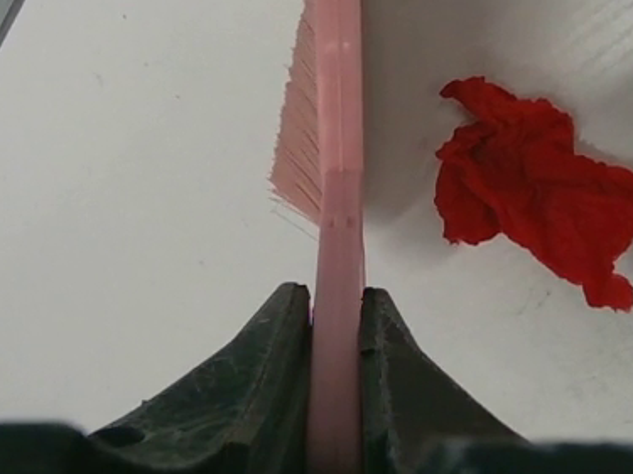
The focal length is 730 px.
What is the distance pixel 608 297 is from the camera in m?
0.197

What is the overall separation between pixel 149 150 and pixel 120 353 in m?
0.117

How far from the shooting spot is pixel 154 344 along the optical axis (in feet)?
1.192

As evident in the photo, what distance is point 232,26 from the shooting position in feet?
0.898

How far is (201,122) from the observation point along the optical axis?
0.980 feet

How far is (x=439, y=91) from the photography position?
0.220 m

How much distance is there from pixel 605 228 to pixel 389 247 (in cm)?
8.3

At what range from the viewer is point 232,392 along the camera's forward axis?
9.1 cm

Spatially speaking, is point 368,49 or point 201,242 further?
point 201,242

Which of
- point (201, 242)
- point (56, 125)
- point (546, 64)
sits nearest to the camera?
point (546, 64)

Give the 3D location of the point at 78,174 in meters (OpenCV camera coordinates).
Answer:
(-0.113, -0.030, 0.357)

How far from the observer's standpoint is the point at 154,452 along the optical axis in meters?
0.069

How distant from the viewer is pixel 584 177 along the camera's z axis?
0.677ft

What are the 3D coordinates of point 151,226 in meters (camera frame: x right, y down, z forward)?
(-0.074, -0.005, 0.337)

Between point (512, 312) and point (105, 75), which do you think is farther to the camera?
point (105, 75)

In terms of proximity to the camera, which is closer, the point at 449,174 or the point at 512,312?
the point at 449,174

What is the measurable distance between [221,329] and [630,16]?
0.214 m

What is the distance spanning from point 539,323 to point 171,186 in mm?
168

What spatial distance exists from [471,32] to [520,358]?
4.30 inches

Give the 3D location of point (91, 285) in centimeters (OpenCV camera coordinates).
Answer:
(-11.3, 2.5, 37.9)

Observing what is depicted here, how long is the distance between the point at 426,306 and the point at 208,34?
0.434 feet

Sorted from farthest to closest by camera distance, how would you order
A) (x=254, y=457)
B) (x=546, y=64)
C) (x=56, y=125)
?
(x=56, y=125) > (x=546, y=64) > (x=254, y=457)

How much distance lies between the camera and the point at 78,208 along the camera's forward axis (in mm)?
366
